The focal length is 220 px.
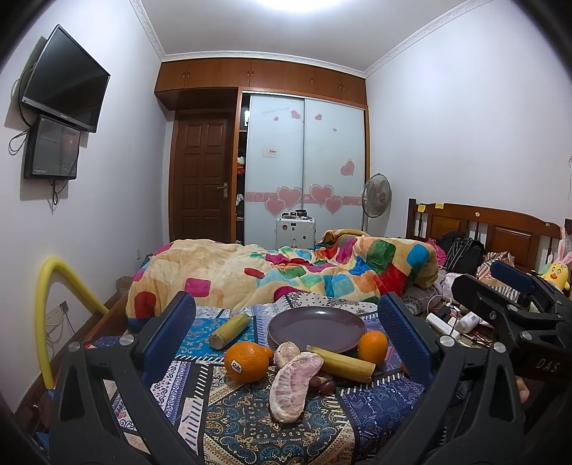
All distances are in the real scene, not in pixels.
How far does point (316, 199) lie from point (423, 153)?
1237mm

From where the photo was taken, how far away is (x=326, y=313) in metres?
0.480

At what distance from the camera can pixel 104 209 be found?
1.252 meters

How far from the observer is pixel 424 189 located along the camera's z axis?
1581 mm

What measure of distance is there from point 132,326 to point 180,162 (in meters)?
2.532

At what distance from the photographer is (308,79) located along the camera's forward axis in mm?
2143

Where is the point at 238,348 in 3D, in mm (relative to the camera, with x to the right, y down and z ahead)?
(-72, 174, 286)

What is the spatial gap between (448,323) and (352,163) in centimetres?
213.9

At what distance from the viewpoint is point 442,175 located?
135.8cm

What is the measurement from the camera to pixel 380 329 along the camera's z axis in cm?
41.0

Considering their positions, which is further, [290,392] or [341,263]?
[341,263]

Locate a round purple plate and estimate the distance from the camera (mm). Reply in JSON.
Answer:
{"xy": [316, 327], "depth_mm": 430}

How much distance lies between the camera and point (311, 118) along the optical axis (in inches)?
88.70

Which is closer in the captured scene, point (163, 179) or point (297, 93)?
point (297, 93)

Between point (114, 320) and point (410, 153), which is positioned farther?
point (410, 153)

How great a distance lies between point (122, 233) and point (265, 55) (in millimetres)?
2440

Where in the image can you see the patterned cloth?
(235, 421)

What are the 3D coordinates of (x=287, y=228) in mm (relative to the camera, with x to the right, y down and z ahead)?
(6, -21, 2007)

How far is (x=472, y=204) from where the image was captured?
3.569 ft
